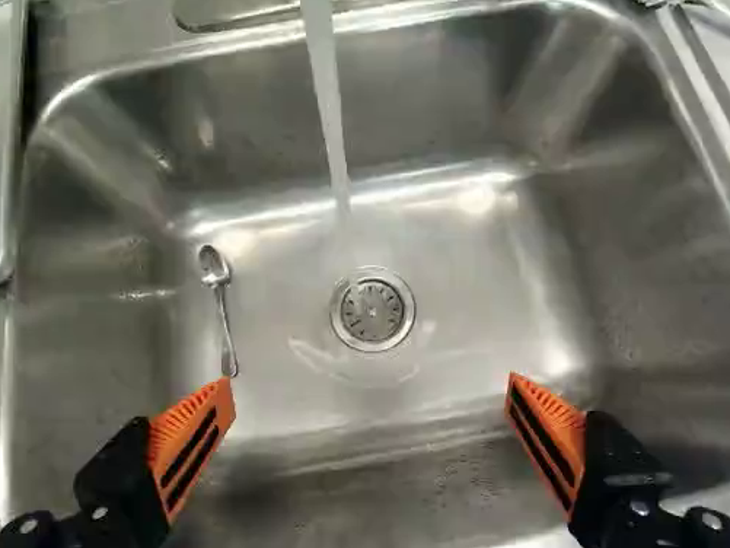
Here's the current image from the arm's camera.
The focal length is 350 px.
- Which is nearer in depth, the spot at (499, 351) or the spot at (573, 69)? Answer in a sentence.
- Looking at the spot at (499, 351) and the spot at (573, 69), what sits nearer the lens is the spot at (573, 69).
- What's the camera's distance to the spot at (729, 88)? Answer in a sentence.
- In camera coordinates, the spot at (729, 88) has a depth of 28.8 cm.
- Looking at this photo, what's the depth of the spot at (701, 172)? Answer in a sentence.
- The spot at (701, 172) has a depth from the camera of 27.5 cm.
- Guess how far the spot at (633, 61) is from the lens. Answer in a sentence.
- From the viewpoint of this photo, the spot at (633, 61) is 31.9 cm away.
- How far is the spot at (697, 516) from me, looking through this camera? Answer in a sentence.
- The spot at (697, 516) sits 9.7 cm from the camera.
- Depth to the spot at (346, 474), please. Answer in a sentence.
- Measured from the camera, the spot at (346, 474) is 37.5 cm away.
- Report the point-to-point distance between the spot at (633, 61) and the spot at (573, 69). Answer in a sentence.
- The straight-line distance between the spot at (633, 61) and the spot at (573, 69) is 5.2 cm.
